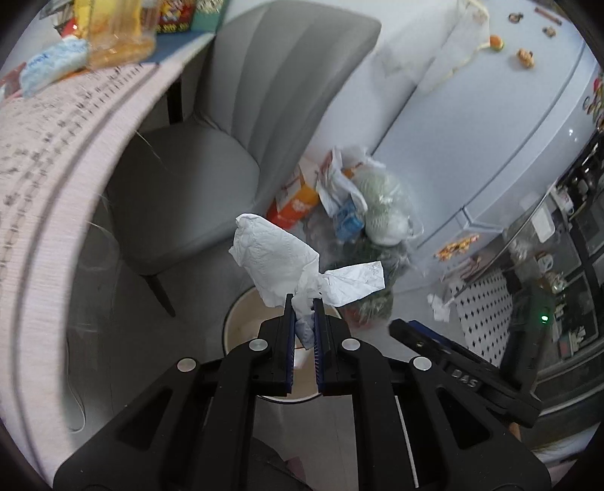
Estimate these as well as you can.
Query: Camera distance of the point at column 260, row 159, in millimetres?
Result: 568mm
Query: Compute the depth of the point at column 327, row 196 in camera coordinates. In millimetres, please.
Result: 858mm
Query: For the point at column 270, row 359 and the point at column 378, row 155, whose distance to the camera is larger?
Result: the point at column 378, row 155
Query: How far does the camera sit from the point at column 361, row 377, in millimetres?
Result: 60mm
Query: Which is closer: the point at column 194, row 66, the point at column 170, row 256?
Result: the point at column 170, row 256
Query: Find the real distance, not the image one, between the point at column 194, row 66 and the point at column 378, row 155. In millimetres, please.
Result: 806mm
